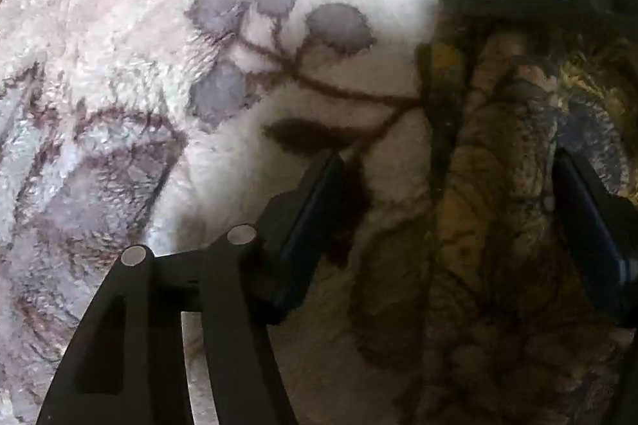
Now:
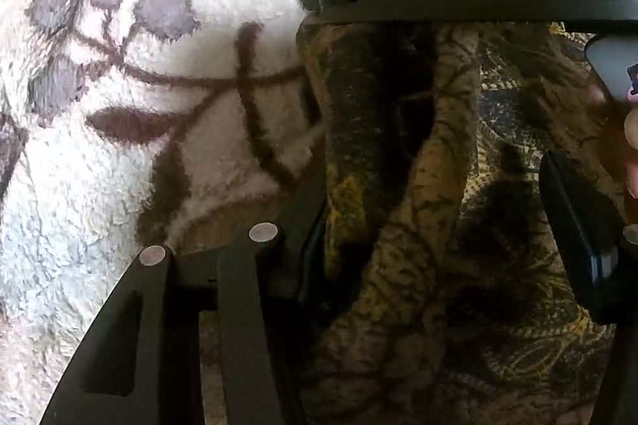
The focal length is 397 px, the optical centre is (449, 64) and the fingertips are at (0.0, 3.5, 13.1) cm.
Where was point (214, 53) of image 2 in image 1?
[395, 70]
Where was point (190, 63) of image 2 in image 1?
[371, 79]
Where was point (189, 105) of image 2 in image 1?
[374, 121]
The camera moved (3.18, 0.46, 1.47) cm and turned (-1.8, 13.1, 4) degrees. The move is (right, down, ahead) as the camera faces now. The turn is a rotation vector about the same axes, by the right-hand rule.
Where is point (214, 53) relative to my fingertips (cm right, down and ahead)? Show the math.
In image 1: (395, 70)
Lens distortion: too large to triangulate
Depth by eye ~ 12.7 cm
Right of the camera ~ -8.6 cm
Down from the camera ~ -0.4 cm
Offset = (right, down, depth) - fingertips = (-8.6, -0.4, 12.7) - (0.0, 3.5, 13.1) = (-8.6, -3.9, -0.4) cm
Would the fingertips close on that exact spot? no
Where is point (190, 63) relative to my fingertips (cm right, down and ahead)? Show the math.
In image 1: (371, 79)
Lens distortion: too large to triangulate
Depth by eye ~ 11.9 cm
Right of the camera ~ -9.2 cm
Down from the camera ~ 0.0 cm
Offset = (right, down, depth) - fingertips = (-9.2, 0.0, 11.9) - (0.0, 3.5, 13.1) = (-9.2, -3.5, -1.2) cm
Would the fingertips close on that exact spot? no
